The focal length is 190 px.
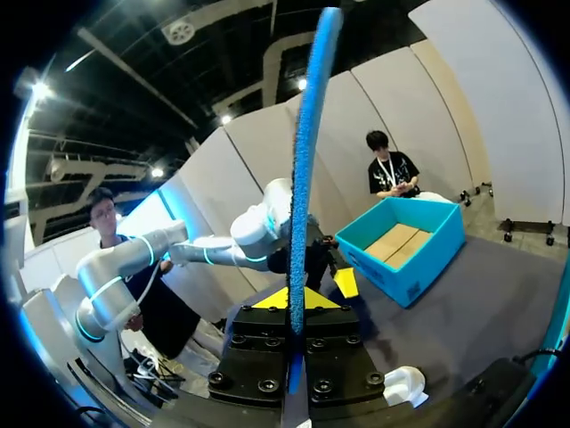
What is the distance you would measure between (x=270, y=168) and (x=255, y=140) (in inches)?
11.96

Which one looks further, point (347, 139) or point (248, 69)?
point (248, 69)

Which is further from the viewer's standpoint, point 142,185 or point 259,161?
point 142,185

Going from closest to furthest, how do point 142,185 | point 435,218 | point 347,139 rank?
point 435,218, point 347,139, point 142,185

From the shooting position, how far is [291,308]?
0.081m

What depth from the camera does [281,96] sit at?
4.900 m

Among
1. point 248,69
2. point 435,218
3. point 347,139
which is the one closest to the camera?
point 435,218

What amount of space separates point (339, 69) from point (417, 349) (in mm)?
5953

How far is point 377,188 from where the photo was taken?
5.485ft

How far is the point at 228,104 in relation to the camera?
4.565m

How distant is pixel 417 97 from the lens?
134.7cm

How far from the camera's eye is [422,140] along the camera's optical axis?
1541mm

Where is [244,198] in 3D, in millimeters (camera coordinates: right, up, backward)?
(-480, 190, -1652)

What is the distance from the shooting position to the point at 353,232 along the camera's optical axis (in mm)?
724

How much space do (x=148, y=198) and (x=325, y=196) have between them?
1890 millimetres

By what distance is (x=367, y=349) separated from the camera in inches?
13.92

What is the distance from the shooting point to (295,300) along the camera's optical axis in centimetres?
8.0

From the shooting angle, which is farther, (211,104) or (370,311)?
(211,104)

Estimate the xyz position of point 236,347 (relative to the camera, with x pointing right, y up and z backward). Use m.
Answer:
(-0.026, -0.054, -0.063)

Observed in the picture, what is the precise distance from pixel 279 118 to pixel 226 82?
3.732m

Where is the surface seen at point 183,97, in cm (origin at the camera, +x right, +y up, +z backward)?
(-287.7, 305.9, -332.7)

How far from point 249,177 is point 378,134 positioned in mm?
1195

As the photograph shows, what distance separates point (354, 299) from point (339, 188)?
1.509 metres
